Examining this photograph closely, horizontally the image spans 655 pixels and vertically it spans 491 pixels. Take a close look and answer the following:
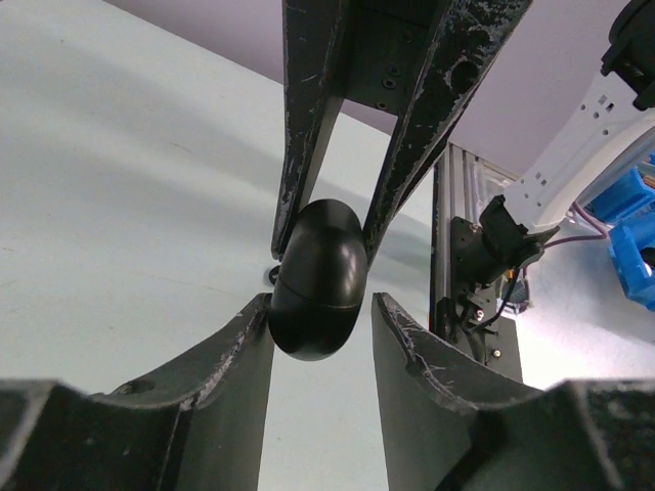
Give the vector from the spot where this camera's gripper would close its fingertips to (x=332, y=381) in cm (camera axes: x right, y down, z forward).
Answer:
(0.6, 12.7, 32.6)

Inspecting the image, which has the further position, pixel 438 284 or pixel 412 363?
pixel 438 284

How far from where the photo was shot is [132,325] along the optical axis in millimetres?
428

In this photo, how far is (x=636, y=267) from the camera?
2.553ft

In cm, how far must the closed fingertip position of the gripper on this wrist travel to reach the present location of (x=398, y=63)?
9.3

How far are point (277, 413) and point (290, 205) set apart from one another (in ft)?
1.10

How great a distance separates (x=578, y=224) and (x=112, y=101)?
837mm

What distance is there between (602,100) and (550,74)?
14.90 inches

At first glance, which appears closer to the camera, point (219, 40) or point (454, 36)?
point (454, 36)

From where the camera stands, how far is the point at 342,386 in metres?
0.48

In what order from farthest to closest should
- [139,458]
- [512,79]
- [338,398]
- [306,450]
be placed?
1. [512,79]
2. [338,398]
3. [306,450]
4. [139,458]

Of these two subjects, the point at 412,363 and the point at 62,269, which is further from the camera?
the point at 62,269

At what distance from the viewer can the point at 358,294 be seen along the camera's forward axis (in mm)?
118

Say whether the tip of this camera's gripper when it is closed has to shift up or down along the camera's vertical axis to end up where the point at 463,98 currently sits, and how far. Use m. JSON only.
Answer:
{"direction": "up", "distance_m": 0.063}

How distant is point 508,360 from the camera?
1.906 ft

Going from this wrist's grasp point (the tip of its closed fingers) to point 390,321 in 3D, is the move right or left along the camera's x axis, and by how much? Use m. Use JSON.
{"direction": "right", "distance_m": 0.018}

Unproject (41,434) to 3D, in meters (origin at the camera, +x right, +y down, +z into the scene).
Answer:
(-0.024, 0.016, 0.036)

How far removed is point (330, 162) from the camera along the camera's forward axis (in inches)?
27.33

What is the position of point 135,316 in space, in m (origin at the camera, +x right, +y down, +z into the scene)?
(-0.190, 0.070, 0.434)

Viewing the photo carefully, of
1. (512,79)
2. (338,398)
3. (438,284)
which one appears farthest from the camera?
(512,79)

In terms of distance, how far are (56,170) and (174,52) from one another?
12.32 inches

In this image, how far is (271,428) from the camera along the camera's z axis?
422 mm

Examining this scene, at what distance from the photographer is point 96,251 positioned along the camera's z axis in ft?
1.50

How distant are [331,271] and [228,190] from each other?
19.21 inches

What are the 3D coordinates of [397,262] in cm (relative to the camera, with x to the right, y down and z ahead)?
(9.9, 2.4, 62.2)

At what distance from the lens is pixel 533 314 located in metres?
0.66

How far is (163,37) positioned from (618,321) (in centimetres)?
89.5
